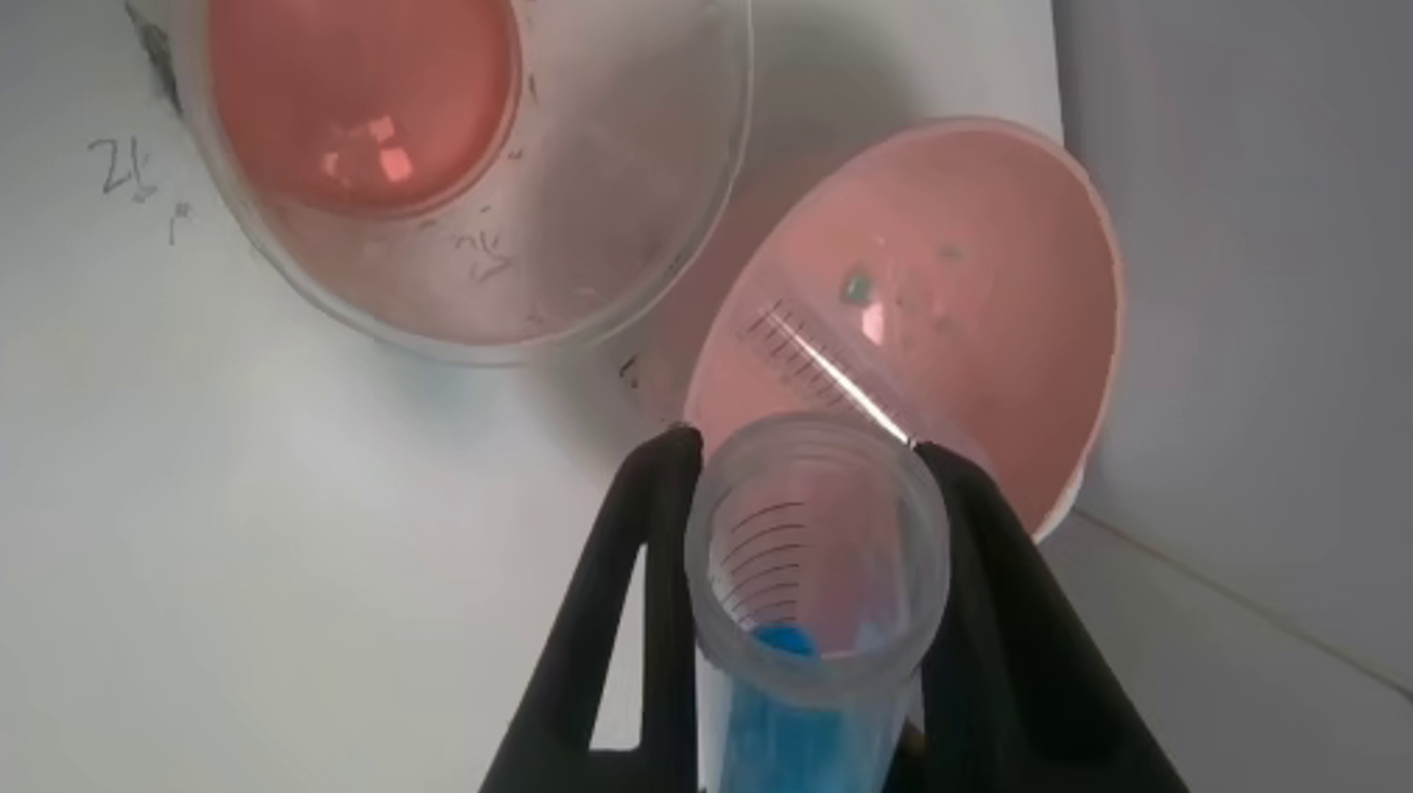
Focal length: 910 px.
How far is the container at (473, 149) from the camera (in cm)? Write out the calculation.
Actual span: about 13.3 cm
Edge pixels: (216, 180), (733, 180)
Span in the image = 733 - 216 = 517 px
Distance from the camera = focal length * actual span / span in the image = 910 * 13.3 / 517 = 23.4 cm
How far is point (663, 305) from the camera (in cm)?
27.1
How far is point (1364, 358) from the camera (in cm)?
27.7
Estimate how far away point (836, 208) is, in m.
0.271
